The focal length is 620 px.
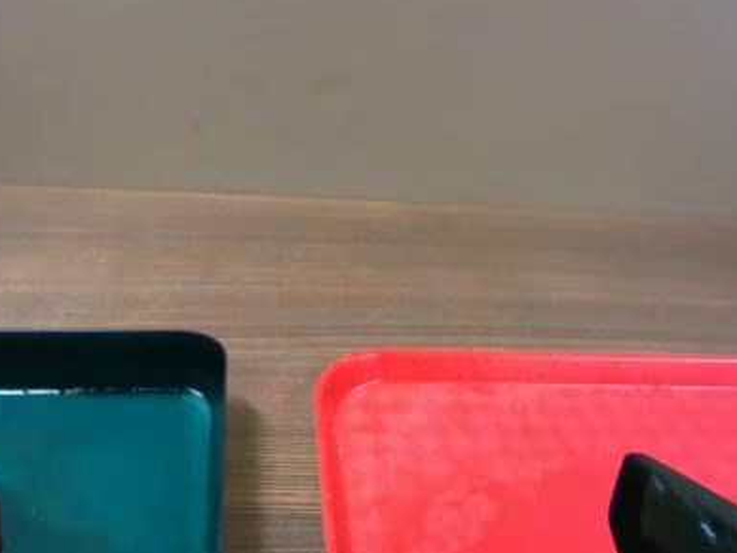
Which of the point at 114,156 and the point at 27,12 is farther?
the point at 114,156

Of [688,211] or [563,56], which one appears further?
[688,211]

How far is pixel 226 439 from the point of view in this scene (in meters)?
0.330

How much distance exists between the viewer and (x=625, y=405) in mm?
392

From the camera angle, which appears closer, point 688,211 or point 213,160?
point 213,160

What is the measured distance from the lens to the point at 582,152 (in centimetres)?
63.2

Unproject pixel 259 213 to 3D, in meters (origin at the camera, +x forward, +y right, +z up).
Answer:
(0.579, -0.105, 0.060)

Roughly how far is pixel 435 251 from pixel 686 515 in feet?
1.550

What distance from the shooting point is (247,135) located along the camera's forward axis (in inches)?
23.03

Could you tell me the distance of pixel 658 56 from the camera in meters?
0.588

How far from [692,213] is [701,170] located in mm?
50

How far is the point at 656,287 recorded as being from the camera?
536 millimetres

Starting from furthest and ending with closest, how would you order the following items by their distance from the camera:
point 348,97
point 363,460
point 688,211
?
1. point 688,211
2. point 348,97
3. point 363,460

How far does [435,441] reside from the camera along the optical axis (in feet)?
1.134

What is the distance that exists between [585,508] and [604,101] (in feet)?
1.371

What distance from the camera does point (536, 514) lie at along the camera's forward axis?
31.3cm

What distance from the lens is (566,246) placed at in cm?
58.7

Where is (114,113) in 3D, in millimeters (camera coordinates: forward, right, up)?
(558, -239, 154)

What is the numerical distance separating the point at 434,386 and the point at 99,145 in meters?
0.403

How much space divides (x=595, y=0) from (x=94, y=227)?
0.481 m

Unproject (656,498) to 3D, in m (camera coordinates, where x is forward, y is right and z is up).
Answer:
(0.089, 0.039, -0.031)

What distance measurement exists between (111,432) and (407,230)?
1.106 ft

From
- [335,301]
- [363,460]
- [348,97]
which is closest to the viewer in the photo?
[363,460]
